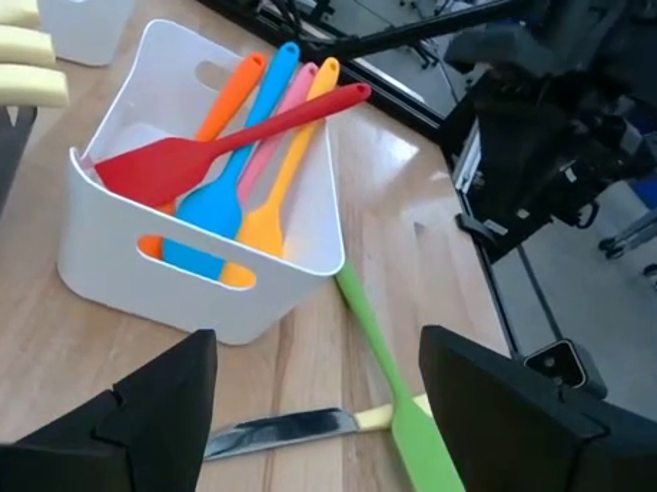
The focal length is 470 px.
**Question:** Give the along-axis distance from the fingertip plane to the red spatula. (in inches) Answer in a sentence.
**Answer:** It's 7.1 inches.

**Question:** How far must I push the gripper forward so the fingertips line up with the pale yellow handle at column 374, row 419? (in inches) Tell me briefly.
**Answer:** Approx. 5.3 inches.

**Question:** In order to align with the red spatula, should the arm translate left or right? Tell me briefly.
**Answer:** Left for the red spatula.

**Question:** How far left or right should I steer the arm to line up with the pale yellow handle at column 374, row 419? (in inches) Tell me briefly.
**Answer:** Something like 2.0 inches right.

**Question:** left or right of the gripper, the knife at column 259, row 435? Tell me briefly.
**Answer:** Left.

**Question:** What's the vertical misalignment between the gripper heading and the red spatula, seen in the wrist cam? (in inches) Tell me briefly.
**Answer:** 0.5 inches up in the wrist view.

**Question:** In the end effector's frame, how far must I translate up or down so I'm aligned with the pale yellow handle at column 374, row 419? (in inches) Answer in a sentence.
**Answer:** It's 5.1 inches down in the gripper's frame.

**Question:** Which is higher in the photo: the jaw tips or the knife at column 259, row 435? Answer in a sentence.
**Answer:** In the photo, the jaw tips appear higher than the knife at column 259, row 435.

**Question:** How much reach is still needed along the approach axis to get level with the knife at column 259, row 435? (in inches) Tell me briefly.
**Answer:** Approximately 3.9 inches.

